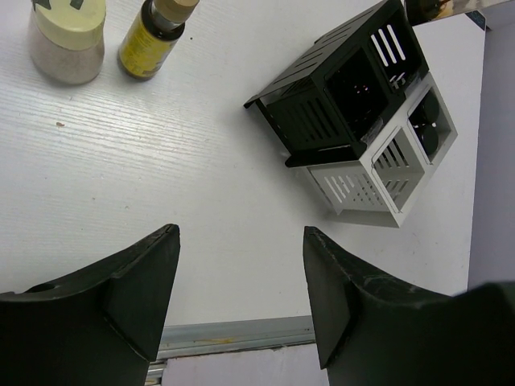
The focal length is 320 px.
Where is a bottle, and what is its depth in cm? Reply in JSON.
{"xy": [156, 30], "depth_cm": 25.3}
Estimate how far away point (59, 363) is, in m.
0.06
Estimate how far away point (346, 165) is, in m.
0.38
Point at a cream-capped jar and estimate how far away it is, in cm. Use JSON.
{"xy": [67, 27], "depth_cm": 22.0}
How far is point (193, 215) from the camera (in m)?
0.39
